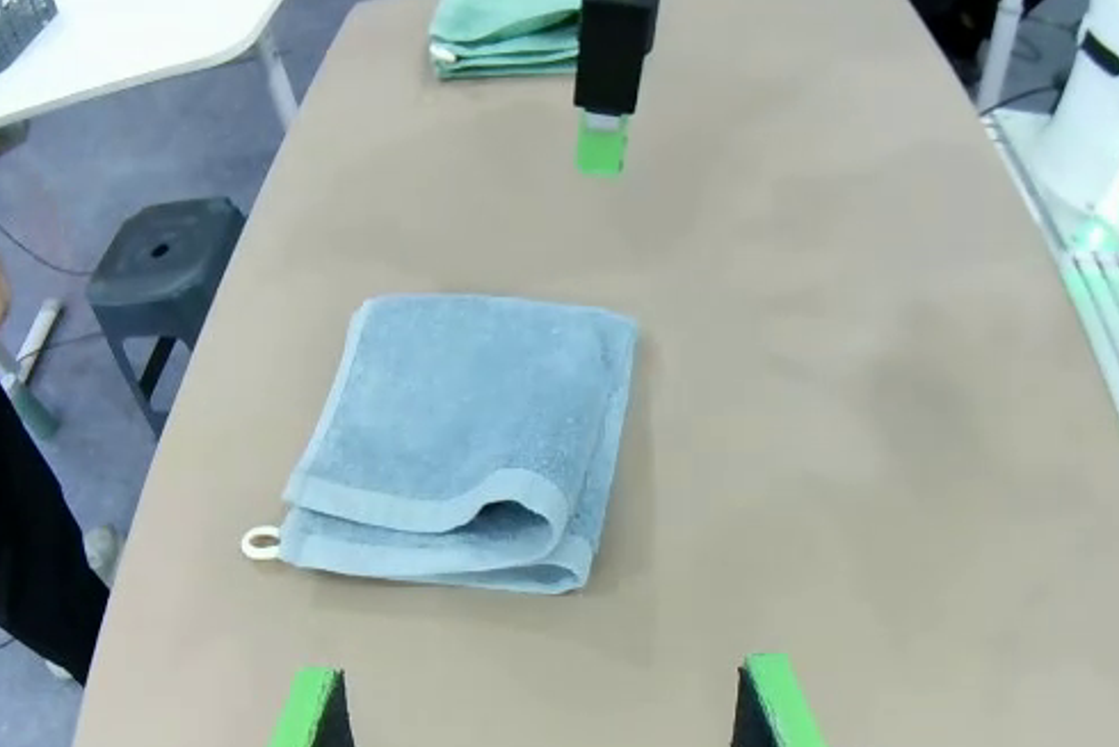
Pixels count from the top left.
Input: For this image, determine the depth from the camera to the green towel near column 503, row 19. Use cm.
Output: 68
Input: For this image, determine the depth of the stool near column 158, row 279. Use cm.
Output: 129
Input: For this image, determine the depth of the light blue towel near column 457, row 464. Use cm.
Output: 45
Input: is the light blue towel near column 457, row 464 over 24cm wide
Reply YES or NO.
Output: NO
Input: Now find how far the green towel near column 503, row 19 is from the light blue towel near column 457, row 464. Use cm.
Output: 47
